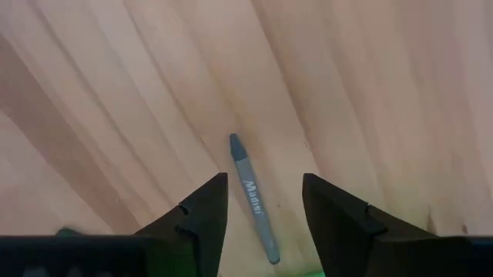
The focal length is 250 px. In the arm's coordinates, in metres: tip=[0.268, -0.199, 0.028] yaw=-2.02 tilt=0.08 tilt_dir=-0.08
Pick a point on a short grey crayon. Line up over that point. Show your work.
Short grey crayon: pixel (253, 199)
Where the gripper would land: (264, 157)
Offset right in the picture ≈ -0.005 m
Offset up in the picture ≈ -0.026 m
Picture right, in the arm's axes = (cos(yaw), sin(yaw)) = (cos(-2.02), sin(-2.02)) = (-0.434, -0.901)
Picture up, in the arm's axes = (-sin(yaw), cos(yaw)) = (0.901, -0.434)
Move = offset right * picture right + offset up * picture up = -0.005 * (-0.434, -0.901) + (-0.026) * (0.901, -0.434) = (-0.021, 0.016) m
New position = tip + move = (0.268, -0.199) + (-0.021, 0.016) = (0.247, -0.183) m
Distance to move = sqrt((-0.021)^2 + 0.016^2) = 0.026 m
Already lined up (within 0.02 m)? 0.026 >= 0.02, so no
